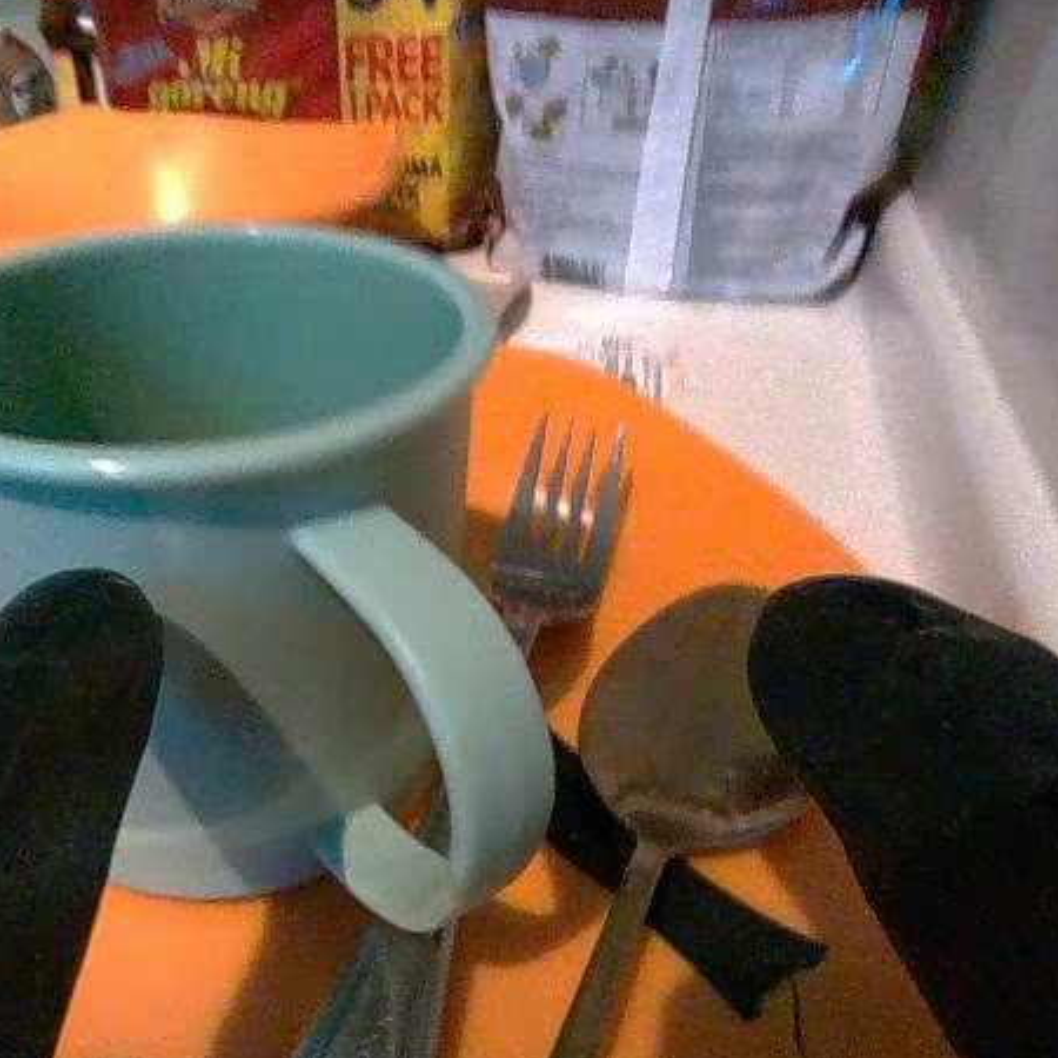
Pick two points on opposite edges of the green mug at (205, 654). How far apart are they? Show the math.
Real span ≈ 10.5 cm
Edge pixels: (156, 234), (233, 895)
Span in the image = √((233 - 156)² + (895 - 234)²) = 665 px
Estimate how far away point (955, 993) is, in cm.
7.1
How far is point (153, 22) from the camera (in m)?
0.405
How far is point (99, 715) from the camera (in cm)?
8.1
